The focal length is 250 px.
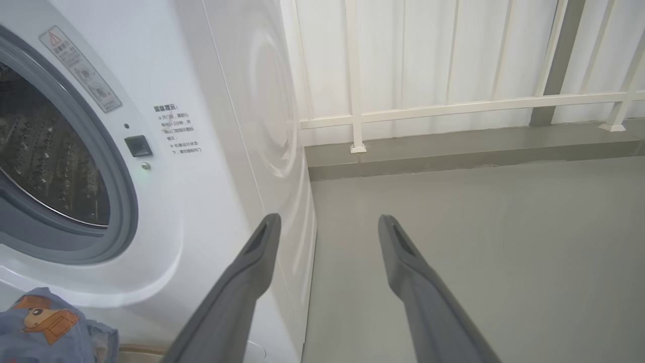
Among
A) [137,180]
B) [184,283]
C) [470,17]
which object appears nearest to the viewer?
[137,180]

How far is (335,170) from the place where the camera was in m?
1.111

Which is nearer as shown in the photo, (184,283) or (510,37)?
(184,283)

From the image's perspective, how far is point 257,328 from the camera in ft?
1.318

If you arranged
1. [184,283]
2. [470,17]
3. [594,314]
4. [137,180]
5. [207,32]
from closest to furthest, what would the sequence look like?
[207,32]
[137,180]
[184,283]
[594,314]
[470,17]

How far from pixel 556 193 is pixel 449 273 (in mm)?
569

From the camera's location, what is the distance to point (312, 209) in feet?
2.503

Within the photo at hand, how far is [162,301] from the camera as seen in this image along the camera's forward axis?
372 mm

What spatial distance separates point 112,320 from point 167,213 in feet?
0.922

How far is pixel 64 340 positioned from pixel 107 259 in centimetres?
12.7

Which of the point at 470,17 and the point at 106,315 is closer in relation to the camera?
the point at 106,315

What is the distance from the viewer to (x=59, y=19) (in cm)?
19.7

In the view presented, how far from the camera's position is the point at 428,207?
34.06 inches

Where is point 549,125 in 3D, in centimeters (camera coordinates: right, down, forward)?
(111.7, -36.8, 116.3)

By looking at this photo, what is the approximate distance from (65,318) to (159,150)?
8.83 inches

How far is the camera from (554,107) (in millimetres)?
1123

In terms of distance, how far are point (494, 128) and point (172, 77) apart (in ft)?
4.709

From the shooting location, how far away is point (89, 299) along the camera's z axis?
0.401 meters

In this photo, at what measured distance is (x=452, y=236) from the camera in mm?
735

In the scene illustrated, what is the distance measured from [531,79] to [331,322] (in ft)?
4.192

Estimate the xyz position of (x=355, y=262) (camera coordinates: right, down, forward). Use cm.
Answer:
(9.6, 17.4, 70.1)

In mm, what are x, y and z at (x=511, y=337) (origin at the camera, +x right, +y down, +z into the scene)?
(380, 272, 476)

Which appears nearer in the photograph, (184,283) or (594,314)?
(184,283)
